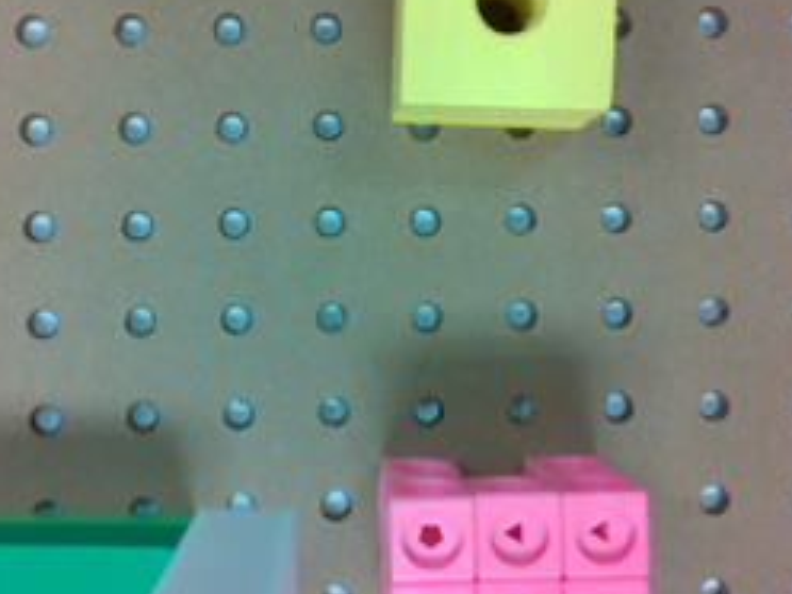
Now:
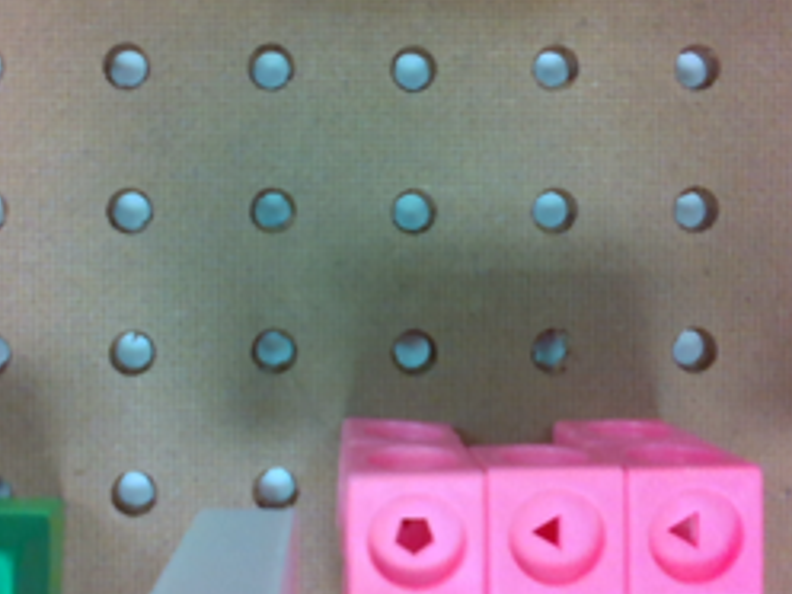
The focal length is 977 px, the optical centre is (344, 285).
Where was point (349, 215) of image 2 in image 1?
[383, 320]
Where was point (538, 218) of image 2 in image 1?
[511, 319]
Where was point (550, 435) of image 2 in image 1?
[521, 467]
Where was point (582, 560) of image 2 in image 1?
[536, 550]
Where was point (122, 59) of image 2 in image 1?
[230, 217]
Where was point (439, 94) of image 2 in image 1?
[442, 238]
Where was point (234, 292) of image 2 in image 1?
[306, 372]
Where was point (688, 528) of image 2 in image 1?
[602, 530]
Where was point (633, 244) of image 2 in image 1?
[576, 337]
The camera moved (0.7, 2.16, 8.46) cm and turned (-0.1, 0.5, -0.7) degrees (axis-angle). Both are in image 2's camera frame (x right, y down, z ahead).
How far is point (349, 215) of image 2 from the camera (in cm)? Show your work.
Match in image 1: (383, 320)
Lens distortion: small
Without the rotation = (383, 320) rotated by (0.1, -0.5, 0.7) degrees = (374, 319)
Parallax in y = 319 - 215 = 104 px
Pixels from centre = 319 - 285 = 34 px
Depth = (focal length × move down - pixels from centre × move ahead) / parallax = (977 × 2.16 - 34 × 8.46) / 104 = (2110.32 - 287.64) / 104 = 1822.68 / 104 = 17.5 cm
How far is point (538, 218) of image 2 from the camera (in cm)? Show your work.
Match in image 1: (511, 319)
Lens distortion: small
Without the rotation = (511, 319) rotated by (0.1, -0.5, 0.7) degrees = (502, 319)
Parallax in y = 319 - 218 = 101 px
Pixels from centre = 319 - 285 = 34 px
Depth = (focal length × move down - pixels from centre × move ahead) / parallax = (977 × 2.16 - 34 × 8.46) / 101 = (2110.32 - 287.64) / 101 = 1822.68 / 101 = 18.0 cm
